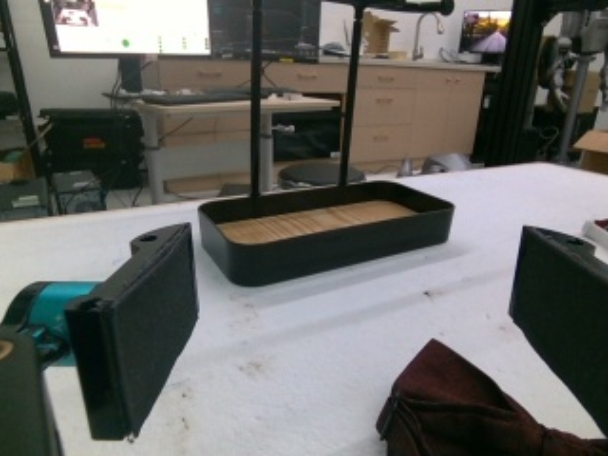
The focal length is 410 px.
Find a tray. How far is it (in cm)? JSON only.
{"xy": [398, 223], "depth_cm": 31.6}
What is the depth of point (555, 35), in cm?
293.6
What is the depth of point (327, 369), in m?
0.203
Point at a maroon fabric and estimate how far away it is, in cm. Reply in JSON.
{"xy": [449, 413], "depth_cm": 14.8}
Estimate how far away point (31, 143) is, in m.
2.338
